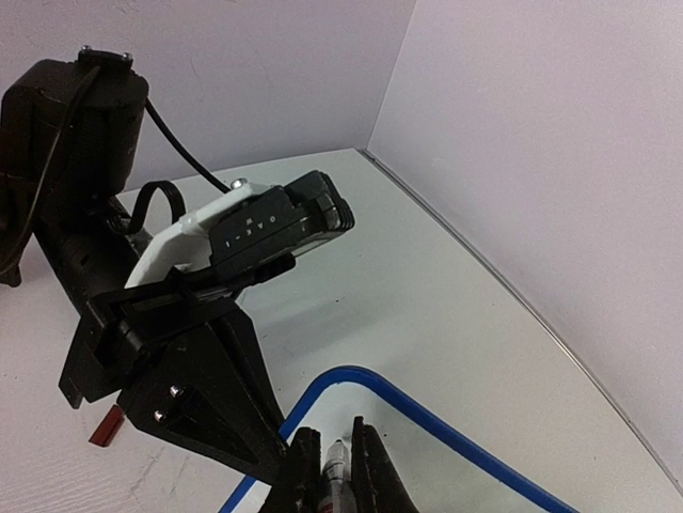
> Say the depth of pixel <464, 313>.
A. 445 millimeters B. 746 millimeters
A. 445 millimeters
> Say the depth of pixel <349, 302>.
A. 416 millimeters B. 206 millimeters
A. 416 millimeters
> Say the depth of pixel <158, 397>.
A. 568 millimeters B. 141 millimeters C. 283 millimeters
B. 141 millimeters
> Say the depth of pixel <85, 231>.
A. 157 millimeters B. 66 millimeters C. 243 millimeters D. 101 millimeters
A. 157 millimeters
